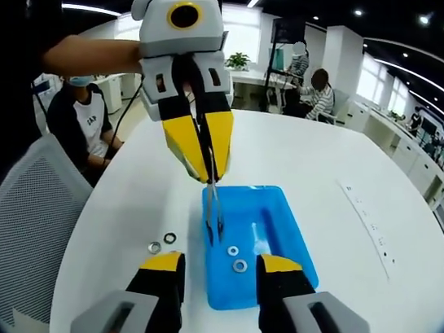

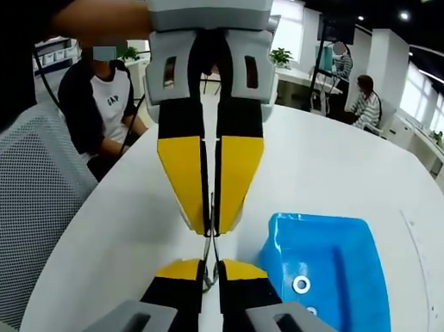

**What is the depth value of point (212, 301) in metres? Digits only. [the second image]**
0.13

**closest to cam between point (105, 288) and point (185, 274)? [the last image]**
point (185, 274)

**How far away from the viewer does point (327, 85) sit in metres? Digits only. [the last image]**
1.62

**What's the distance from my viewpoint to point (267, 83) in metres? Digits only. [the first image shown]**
1.71

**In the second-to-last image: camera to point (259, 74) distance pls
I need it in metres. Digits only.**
2.47

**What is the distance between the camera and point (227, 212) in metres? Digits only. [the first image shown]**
0.27

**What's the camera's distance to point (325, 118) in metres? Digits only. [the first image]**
1.77

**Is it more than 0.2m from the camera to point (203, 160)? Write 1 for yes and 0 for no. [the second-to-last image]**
0

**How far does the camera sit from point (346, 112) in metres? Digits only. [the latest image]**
1.77

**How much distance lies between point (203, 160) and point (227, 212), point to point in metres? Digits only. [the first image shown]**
0.18

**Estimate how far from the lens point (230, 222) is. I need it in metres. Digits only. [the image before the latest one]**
0.26

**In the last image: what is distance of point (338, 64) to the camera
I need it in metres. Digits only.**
1.36

